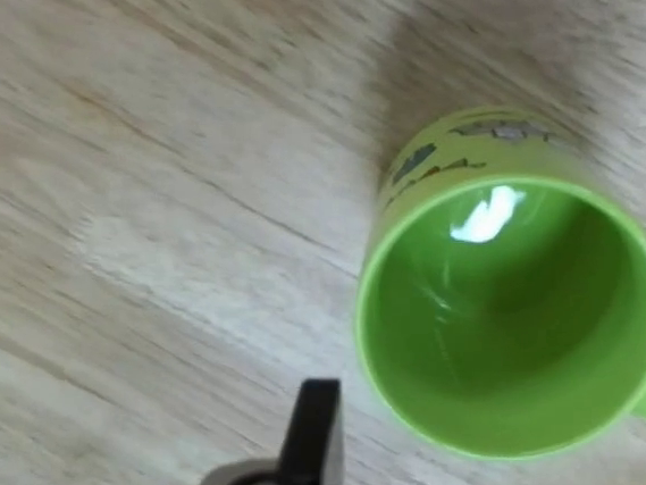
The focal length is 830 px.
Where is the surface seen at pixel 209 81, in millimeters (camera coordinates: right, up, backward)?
(-39, 56, -303)

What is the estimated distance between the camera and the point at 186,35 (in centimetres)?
29.9

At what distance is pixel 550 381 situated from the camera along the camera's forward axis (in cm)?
25.9

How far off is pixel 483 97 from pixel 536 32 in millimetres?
28

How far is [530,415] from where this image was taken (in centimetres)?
24.7

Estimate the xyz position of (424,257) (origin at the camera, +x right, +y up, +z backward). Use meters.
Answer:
(0.038, -0.006, -0.313)

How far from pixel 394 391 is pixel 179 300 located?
0.126 metres

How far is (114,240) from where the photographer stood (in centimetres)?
32.9

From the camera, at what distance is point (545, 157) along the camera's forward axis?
221 millimetres

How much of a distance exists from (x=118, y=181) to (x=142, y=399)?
0.094 metres

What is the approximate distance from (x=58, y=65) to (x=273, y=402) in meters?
0.151

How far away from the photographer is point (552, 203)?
0.299 meters

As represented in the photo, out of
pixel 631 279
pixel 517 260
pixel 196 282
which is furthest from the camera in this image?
pixel 196 282

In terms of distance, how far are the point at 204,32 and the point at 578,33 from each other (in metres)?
0.127

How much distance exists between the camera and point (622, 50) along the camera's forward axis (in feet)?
0.922

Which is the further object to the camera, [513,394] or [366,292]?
[513,394]

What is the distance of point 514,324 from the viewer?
0.997 ft

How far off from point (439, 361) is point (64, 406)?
171 mm

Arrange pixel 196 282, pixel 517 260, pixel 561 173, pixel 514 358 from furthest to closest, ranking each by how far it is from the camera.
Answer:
pixel 196 282, pixel 517 260, pixel 514 358, pixel 561 173

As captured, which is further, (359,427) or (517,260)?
(359,427)

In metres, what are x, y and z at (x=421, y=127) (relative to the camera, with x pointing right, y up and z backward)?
(0.036, 0.041, -0.299)

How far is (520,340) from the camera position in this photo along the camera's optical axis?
29.3 cm

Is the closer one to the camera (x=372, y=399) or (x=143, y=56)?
(x=143, y=56)
